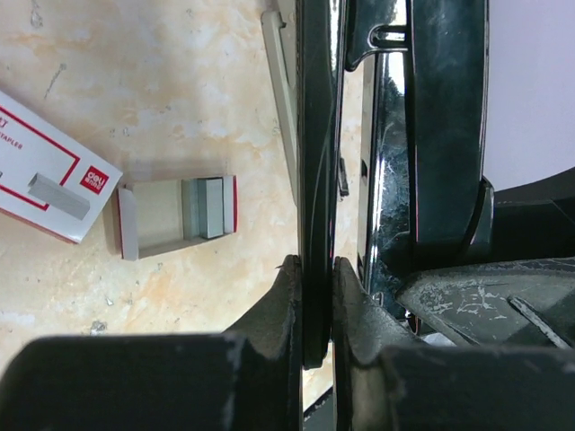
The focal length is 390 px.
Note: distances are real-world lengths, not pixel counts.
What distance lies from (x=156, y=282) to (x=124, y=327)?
0.094 feet

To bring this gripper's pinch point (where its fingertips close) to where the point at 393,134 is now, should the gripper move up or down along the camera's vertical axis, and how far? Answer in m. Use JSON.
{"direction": "up", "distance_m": 0.044}

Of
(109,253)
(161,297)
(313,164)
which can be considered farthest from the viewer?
(161,297)

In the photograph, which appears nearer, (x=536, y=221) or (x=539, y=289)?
(x=539, y=289)

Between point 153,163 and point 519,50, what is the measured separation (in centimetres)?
64.3

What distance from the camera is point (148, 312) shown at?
0.746 feet

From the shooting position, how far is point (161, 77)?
21.3cm

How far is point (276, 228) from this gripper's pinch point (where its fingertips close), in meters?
0.157

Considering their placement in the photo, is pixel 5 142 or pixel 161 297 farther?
pixel 161 297

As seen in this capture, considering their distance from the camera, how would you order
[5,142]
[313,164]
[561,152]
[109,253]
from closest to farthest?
[313,164] < [5,142] < [109,253] < [561,152]

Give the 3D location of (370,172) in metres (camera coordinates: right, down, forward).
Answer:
(0.026, -0.013, 0.120)

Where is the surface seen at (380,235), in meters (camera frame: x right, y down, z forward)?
(0.031, 0.007, 0.125)

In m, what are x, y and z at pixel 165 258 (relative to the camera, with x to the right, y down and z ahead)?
(-0.070, 0.025, 0.232)

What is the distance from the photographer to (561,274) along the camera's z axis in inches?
4.26

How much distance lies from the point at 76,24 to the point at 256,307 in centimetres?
16.0

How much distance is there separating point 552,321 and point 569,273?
2.0cm

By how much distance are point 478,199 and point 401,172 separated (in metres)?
0.026

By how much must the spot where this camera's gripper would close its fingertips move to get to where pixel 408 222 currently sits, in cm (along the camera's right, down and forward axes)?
(2.7, -1.7, -2.5)

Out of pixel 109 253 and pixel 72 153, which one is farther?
pixel 109 253

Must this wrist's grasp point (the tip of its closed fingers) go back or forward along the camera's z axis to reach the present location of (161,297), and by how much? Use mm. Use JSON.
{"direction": "forward", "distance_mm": 84}

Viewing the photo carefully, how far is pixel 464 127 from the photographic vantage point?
0.107 m

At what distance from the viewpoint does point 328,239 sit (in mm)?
107

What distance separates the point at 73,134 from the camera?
184mm

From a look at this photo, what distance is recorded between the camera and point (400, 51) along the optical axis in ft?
0.339

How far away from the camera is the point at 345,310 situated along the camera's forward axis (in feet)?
0.302

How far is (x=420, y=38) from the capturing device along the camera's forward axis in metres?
0.099
